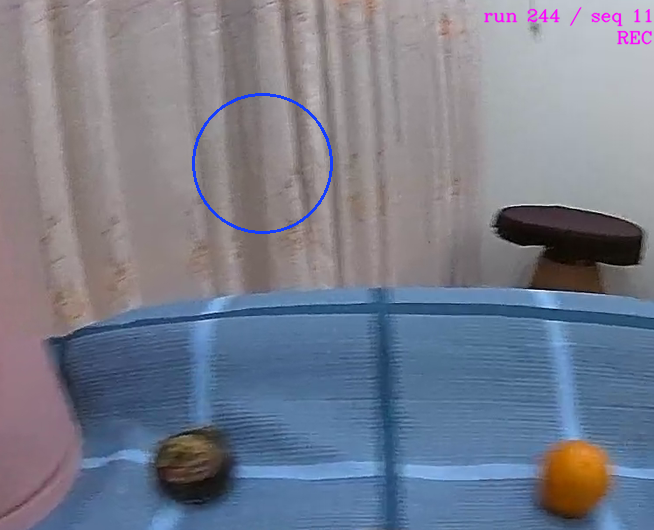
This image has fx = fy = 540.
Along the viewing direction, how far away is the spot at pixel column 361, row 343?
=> about 1.0 ft
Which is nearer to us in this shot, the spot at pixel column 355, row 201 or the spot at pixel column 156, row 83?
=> the spot at pixel column 156, row 83
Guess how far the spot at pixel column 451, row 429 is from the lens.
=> about 0.9 ft
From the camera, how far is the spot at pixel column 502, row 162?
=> about 8.3 ft
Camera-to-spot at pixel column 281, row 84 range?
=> about 4.3 ft
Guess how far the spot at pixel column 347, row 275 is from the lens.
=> about 5.6 ft
